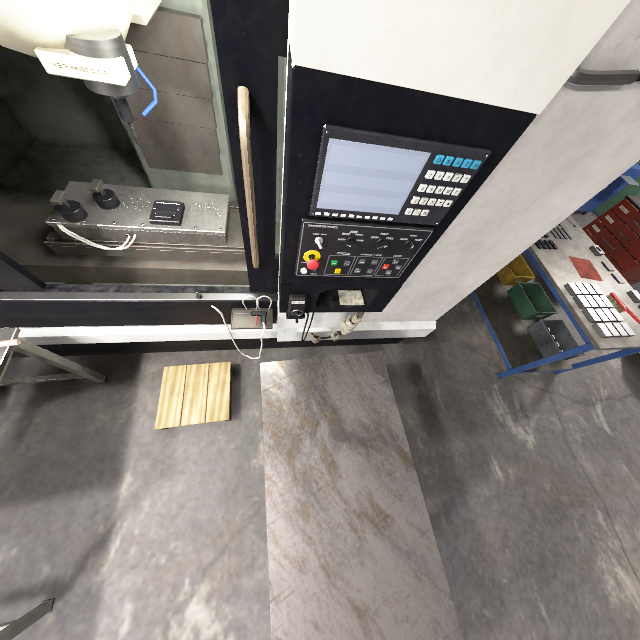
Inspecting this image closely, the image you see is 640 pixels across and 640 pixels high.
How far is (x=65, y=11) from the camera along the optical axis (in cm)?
67.7

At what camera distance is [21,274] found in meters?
1.017

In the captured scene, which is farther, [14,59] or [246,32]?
[14,59]

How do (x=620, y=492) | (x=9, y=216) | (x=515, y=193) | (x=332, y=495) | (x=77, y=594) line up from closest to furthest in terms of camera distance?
(x=515, y=193) < (x=332, y=495) < (x=77, y=594) < (x=9, y=216) < (x=620, y=492)

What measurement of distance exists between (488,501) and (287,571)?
1742mm

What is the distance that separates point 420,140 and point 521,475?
2613mm

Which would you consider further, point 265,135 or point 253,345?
point 253,345

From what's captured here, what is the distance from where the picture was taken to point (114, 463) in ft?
5.069

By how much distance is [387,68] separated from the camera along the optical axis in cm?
43.2

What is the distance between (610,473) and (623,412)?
0.742m

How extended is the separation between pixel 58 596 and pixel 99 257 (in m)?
1.820

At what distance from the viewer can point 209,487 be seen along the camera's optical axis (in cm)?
157.2

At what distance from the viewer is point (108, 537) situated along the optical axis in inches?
54.56

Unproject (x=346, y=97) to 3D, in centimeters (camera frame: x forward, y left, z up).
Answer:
(46.3, -5.1, 43.0)

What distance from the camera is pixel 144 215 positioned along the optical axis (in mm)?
1307

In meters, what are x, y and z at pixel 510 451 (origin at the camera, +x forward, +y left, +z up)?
(2.033, -1.617, -1.116)

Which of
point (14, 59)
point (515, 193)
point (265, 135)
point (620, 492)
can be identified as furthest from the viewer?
point (620, 492)

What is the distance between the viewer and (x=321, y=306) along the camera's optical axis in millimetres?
1171

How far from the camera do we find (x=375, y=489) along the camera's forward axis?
3.494 feet

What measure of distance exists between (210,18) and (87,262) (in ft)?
4.638

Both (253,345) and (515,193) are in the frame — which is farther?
(253,345)

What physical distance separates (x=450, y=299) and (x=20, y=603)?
112.17 inches

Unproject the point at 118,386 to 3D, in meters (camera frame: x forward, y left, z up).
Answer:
(1.752, 1.475, -0.487)
